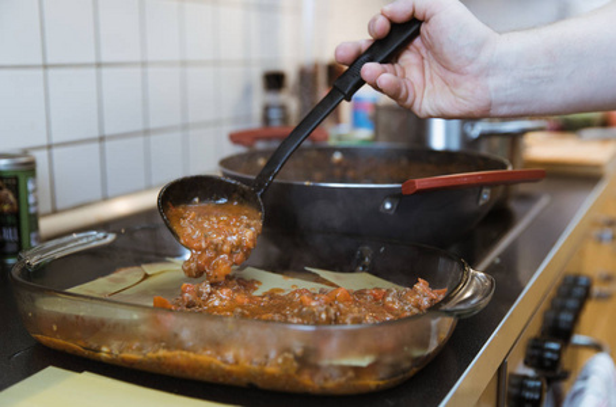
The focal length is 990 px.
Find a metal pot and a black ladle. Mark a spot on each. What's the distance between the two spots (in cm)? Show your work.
Metal pot: pixel (372, 191), depth ≈ 90.4 cm
Black ladle: pixel (292, 141), depth ≈ 88.8 cm
Gap in the image plane ≈ 8.6 cm
Depth gap = 90.4 - 88.8 = 1.6 cm
Distance = sqrt(gap in the image plane^2 + depth gap^2) = sqrt(8.6^2 + 1.6^2) = 8.7 cm
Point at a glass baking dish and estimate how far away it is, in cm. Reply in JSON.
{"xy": [235, 334], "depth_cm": 67.8}
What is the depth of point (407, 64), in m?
0.98
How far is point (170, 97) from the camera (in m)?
1.28
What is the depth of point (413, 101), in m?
0.97
